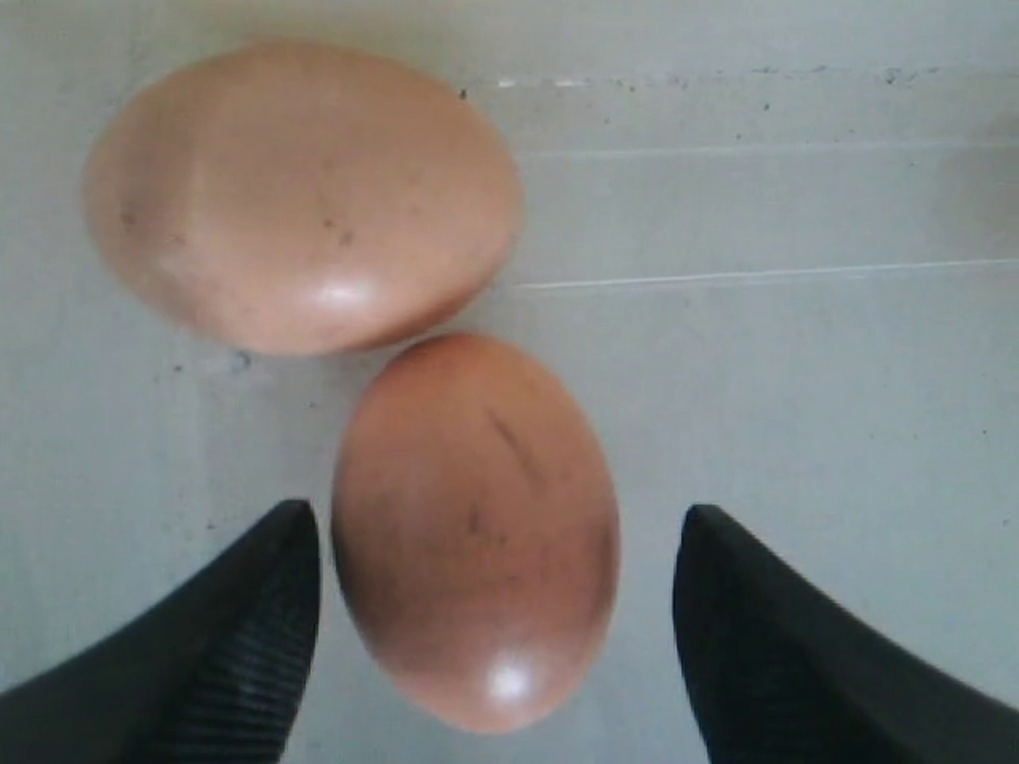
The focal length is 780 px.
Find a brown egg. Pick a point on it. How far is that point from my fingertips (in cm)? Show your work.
Where the fingertips would meet: pixel (502, 557), depth ≈ 12.0 cm
Brown egg: pixel (475, 516), depth ≈ 10.6 cm
Ahead = object depth − fingertip depth = 10.6 − 12.0 = -1.4 cm
Right of the fingertips ≈ -0.4 cm
Down from the fingertips ≈ -0.9 cm
Distance = √(ahead² + right² + down²) = √((-1.4)² + (-0.4)² + (-0.9)²) = 1.7 cm
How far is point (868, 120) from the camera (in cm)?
15.8
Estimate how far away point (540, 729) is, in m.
0.16
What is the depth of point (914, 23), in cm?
15.4
